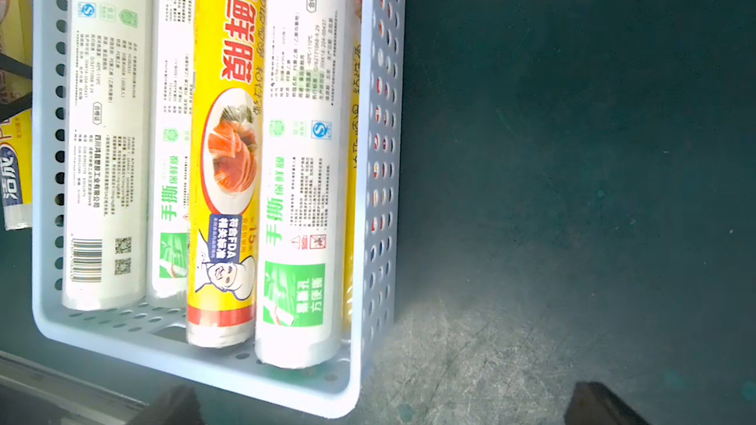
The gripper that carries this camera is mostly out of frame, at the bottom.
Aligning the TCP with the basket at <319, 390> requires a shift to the left.
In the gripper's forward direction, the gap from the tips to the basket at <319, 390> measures 7.7 centimeters.
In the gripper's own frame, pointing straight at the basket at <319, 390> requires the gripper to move down.
